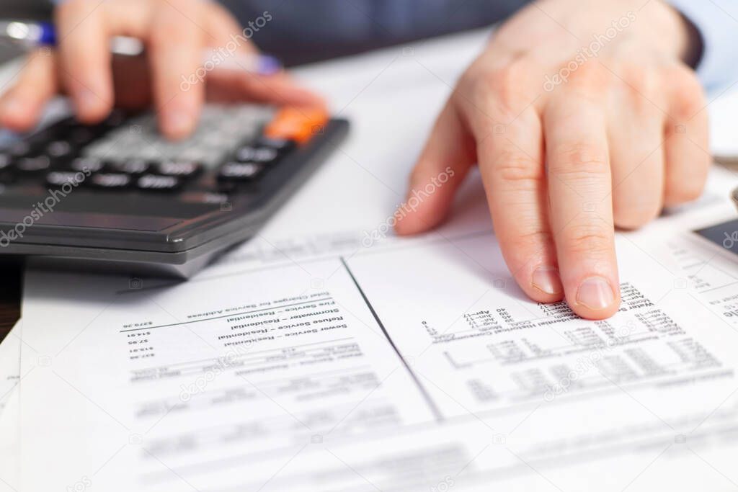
the spot at column 721, row 171 depth value: 12.7 inches
the spot at column 336, row 256 z-depth: 11.1 inches
depth of the calculator key at column 240, row 171: 11.9 inches
distance from camera to the spot at column 99, row 282: 10.7 inches
the spot at column 305, row 199 distance to camera: 12.7 inches
3D dist the calculator key at column 240, row 171 to the spot at column 721, row 171: 6.3 inches
the spot at column 99, row 282 to the spot at column 336, row 256 dist: 2.7 inches
